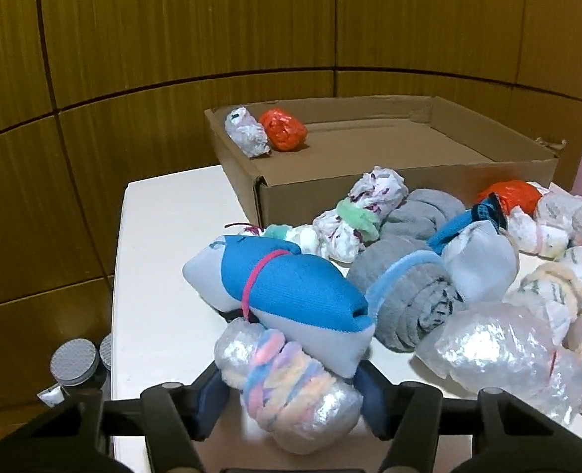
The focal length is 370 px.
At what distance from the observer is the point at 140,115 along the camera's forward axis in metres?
0.345

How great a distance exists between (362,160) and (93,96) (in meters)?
0.271

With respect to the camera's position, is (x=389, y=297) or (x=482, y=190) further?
(x=482, y=190)

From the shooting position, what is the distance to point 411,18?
41.4 centimetres

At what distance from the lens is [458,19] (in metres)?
0.426

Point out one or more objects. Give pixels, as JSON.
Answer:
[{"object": "white table", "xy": [160, 303]}]

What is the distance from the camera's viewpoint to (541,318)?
13.3 centimetres

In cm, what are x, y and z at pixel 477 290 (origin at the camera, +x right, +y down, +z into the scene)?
(8.4, 2.3, 15.0)

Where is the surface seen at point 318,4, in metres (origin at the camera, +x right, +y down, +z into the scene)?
(0.031, -0.271, 0.365)

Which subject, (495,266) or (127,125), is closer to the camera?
(495,266)

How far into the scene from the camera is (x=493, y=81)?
49.4 cm

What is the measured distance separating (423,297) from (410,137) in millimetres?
299

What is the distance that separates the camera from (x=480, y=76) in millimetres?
481

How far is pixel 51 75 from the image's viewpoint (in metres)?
0.279

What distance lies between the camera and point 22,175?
0.327 meters

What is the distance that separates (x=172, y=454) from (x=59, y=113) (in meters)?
0.370

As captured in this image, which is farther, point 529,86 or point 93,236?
point 529,86

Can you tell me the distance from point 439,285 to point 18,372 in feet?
2.187
